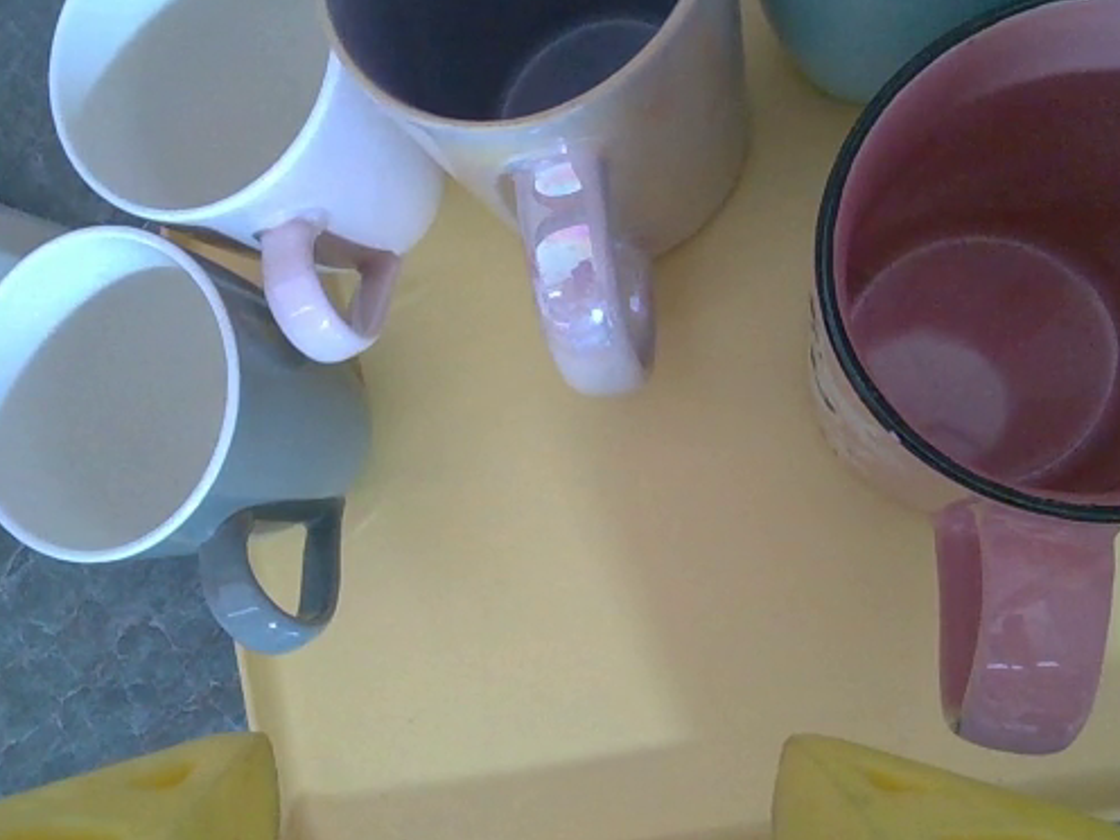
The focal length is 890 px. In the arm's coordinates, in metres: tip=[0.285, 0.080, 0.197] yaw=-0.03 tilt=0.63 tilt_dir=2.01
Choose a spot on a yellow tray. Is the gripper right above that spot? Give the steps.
Yellow tray: pixel (588, 680)
Where the gripper would land: (718, 619)
Offset right in the picture ≈ -0.039 m
Offset up in the picture ≈ -0.020 m
Picture right, in the arm's axes = (cos(yaw), sin(yaw)) = (cos(-0.03), sin(-0.03)) = (1.000, -0.030)
Picture up, in the arm's axes = (-sin(yaw), cos(yaw)) = (0.030, 1.000)
Move = offset right × picture right + offset up × picture up = -0.039 × (1.000, -0.030) + (-0.020) × (0.030, 1.000) = (-0.040, -0.019) m
Goal = tip + move = (0.285, 0.080) + (-0.040, -0.019) = (0.245, 0.061) m
Distance to move = √((-0.040)² + (-0.019)²) = 0.044 m
Lined up (within 0.02 m)? 0.044 ≥ 0.02, so no
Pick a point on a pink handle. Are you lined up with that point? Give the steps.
Pink handle: pixel (310, 308)
Where the gripper would land: (718, 619)
Offset right in the picture ≈ -0.083 m
Offset up in the picture ≈ 0.080 m
Picture right, in the arm's axes = (cos(yaw), sin(yaw)) = (cos(-0.03), sin(-0.03)) = (1.000, -0.030)
Picture up, in the arm's axes = (-sin(yaw), cos(yaw)) = (0.030, 1.000)
Move = offset right × picture right + offset up × picture up = -0.083 × (1.000, -0.030) + 0.080 × (0.030, 1.000) = (-0.081, 0.082) m
Goal = tip + move = (0.285, 0.080) + (-0.081, 0.082) = (0.204, 0.162) m
Distance to move = √((-0.081)² + 0.082²) = 0.115 m
Lined up (within 0.02 m)? 0.115 ≥ 0.02, so no
